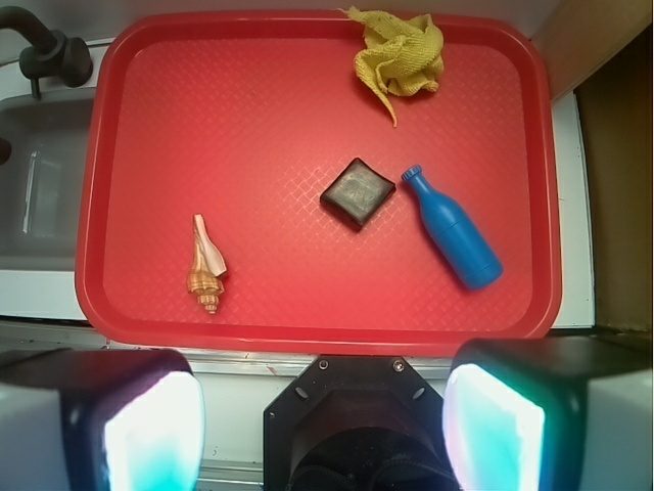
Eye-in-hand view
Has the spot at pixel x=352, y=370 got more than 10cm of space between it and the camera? yes
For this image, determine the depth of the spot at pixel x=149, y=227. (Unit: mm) 318mm
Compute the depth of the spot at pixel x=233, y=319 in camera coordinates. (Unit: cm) 30.8cm
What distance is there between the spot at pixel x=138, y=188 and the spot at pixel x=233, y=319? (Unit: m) 0.157m
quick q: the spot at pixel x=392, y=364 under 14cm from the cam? no
